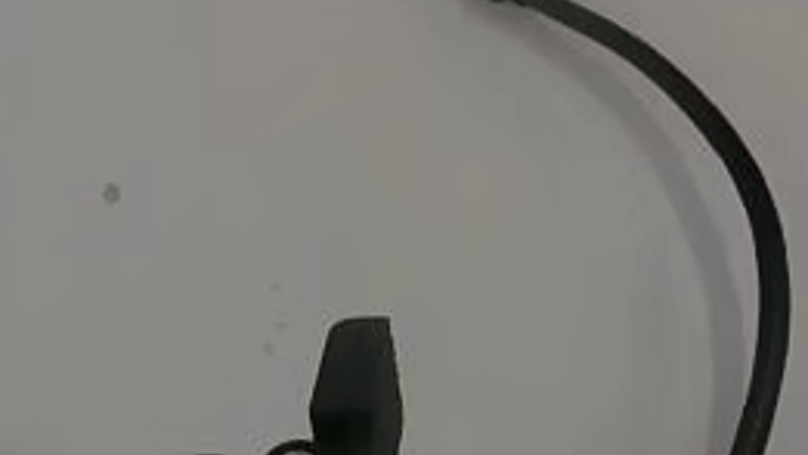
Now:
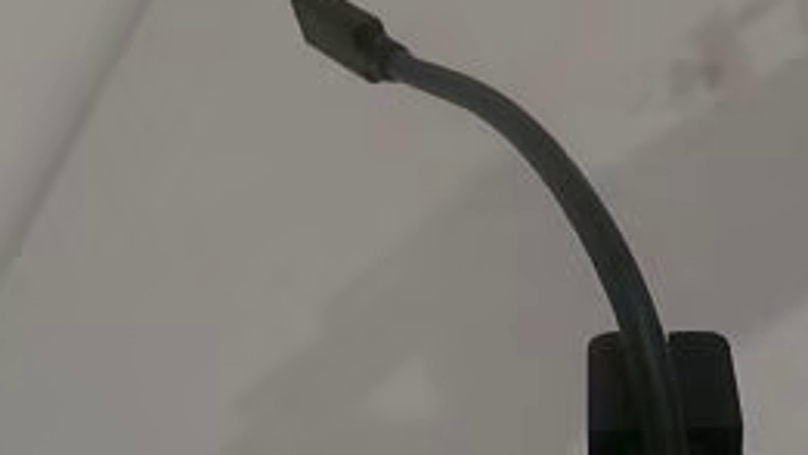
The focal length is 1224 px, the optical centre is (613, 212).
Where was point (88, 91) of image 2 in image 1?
out of view
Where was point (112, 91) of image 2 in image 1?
out of view
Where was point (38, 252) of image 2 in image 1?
out of view
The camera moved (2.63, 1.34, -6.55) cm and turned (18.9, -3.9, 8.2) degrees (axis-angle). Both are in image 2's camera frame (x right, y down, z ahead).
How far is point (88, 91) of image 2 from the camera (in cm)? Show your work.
Match in image 1: out of view, so can't triangulate
Estimated depth ≈ 53.2 cm
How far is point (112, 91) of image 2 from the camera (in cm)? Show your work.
Match in image 1: out of view, so can't triangulate
Estimated depth ≈ 49.2 cm
